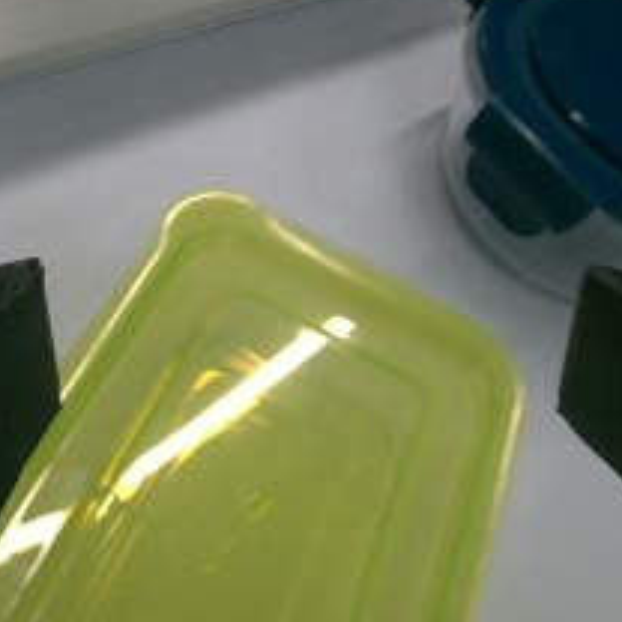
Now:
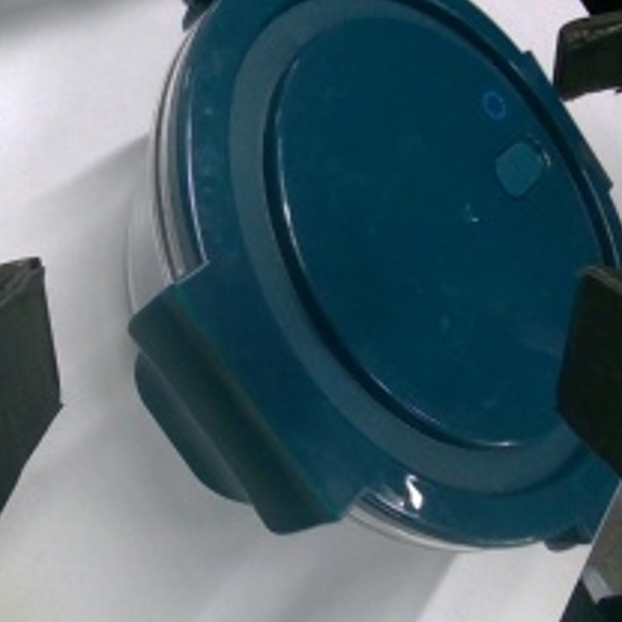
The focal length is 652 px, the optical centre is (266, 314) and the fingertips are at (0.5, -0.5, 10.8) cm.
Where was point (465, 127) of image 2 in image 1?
out of view
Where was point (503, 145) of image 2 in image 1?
out of view
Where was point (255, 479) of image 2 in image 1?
[543, 204]
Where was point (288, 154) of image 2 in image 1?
[545, 52]
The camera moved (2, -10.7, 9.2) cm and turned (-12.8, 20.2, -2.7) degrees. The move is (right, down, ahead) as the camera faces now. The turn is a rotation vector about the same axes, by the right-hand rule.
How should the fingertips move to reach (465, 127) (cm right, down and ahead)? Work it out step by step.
Match in image 1: out of view, so can't triangulate
Estimated depth ≈ 16.4 cm
Right of the camera = (x - centre x) * depth / focal length = (465 - 266) * 16.4 / 652 = 5.0 cm
Down from the camera = (y - centre y) * depth / focal length = (127 - 314) * 16.4 / 652 = -4.7 cm
From the fingertips = (right, down, depth) - fingertips = (5.0, -4.7, 16.4) - (0.5, -0.5, 10.8) = (4.5, -4.2, 5.6) cm
Between the fingers? no
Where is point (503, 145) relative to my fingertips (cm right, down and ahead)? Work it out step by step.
Match in image 1: out of view, so can't triangulate
Estimated depth ≈ 17.1 cm
Right of the camera = (x - centre x) * depth / focal length = (503 - 266) * 17.1 / 652 = 6.2 cm
Down from the camera = (y - centre y) * depth / focal length = (145 - 314) * 17.1 / 652 = -4.4 cm
From the fingertips = (right, down, depth) - fingertips = (6.2, -4.4, 17.1) - (0.5, -0.5, 10.8) = (5.7, -3.9, 6.3) cm
Between the fingers? no
